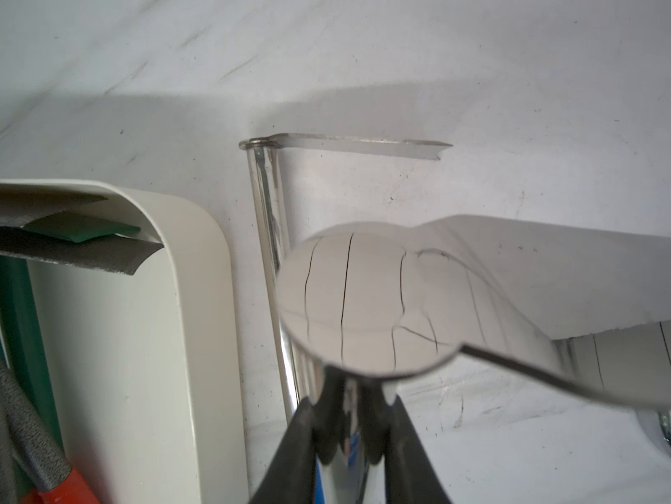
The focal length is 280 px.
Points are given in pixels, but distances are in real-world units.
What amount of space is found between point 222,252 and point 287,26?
16.4 centimetres

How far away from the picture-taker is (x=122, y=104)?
0.240 meters

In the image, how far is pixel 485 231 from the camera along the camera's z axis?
0.205 metres

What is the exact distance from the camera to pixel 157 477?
0.917 feet

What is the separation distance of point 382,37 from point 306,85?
2.48 inches

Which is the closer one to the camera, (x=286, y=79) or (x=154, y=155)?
(x=286, y=79)

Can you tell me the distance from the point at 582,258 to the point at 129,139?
365 millimetres

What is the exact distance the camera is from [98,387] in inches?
10.88

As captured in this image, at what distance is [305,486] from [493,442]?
232mm

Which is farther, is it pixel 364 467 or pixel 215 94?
pixel 215 94

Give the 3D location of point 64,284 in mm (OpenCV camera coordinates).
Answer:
(-243, 27, 266)

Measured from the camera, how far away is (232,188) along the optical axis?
232 mm

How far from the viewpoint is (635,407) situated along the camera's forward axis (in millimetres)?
199

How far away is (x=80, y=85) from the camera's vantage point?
0.800 feet

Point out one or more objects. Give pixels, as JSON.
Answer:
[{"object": "small hoe", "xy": [363, 305]}]

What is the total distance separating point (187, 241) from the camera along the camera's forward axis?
0.604 feet

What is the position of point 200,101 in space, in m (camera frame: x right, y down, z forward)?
(-0.106, -0.111, 0.228)
